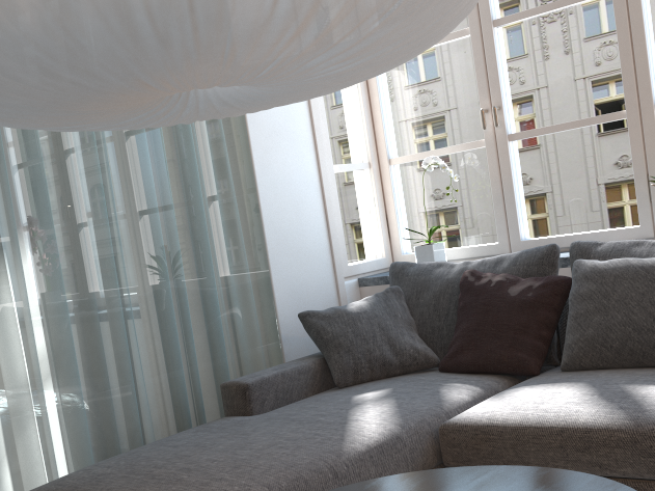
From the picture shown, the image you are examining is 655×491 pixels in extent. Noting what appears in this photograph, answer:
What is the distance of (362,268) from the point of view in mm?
4675

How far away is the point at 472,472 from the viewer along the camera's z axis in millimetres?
2133

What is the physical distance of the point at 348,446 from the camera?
275 centimetres

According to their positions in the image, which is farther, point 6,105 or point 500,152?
point 500,152

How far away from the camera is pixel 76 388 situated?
10.8 feet

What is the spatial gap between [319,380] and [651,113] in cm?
179

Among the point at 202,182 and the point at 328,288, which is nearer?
the point at 202,182

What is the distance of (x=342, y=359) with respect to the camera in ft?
12.2

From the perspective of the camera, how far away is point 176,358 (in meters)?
3.68

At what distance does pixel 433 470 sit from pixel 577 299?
1.41 m

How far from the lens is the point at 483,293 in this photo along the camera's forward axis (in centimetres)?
368

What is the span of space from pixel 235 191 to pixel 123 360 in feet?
3.14

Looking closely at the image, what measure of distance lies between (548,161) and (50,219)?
62.2 meters

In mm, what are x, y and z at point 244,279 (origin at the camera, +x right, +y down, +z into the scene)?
(-365, 151, 4024)

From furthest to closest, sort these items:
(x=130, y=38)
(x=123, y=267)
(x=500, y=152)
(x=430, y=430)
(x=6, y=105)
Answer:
(x=500, y=152)
(x=123, y=267)
(x=430, y=430)
(x=6, y=105)
(x=130, y=38)

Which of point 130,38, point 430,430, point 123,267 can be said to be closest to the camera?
point 130,38

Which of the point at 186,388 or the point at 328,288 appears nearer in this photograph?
the point at 186,388

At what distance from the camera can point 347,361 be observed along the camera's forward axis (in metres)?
3.70

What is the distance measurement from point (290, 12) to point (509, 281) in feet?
6.93

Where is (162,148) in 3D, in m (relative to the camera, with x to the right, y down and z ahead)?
(-0.67, -0.39, 3.74)

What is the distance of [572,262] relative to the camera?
3.64 meters

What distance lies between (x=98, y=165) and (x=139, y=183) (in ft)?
0.66

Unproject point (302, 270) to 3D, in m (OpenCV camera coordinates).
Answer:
(-0.12, 0.12, 4.32)
